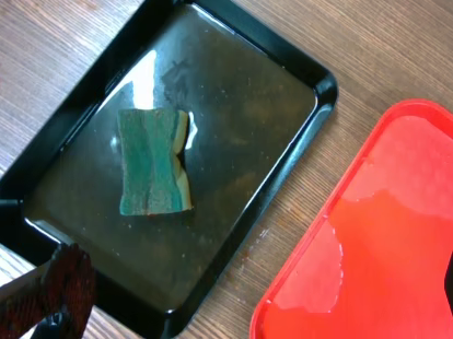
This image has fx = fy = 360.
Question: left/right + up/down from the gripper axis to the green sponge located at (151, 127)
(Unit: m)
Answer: left 0.100 m, then down 0.049 m

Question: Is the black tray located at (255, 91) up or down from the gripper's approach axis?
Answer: down

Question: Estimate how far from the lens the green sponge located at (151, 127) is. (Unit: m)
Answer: 0.303 m

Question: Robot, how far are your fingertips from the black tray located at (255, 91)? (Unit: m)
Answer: 0.263 m

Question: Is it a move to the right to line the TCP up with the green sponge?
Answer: no

